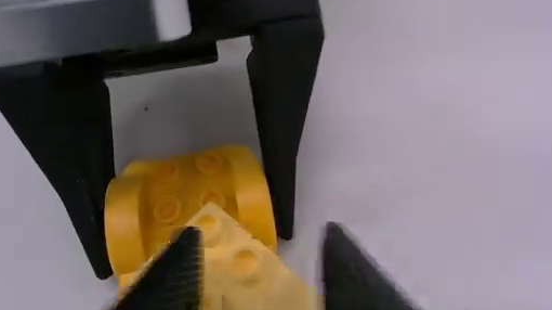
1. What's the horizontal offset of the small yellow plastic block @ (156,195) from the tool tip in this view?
Left: 1.5 in
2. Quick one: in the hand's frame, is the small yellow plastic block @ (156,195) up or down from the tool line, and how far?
Down: 1.1 in
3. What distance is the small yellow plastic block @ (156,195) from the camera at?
About 6.0 in
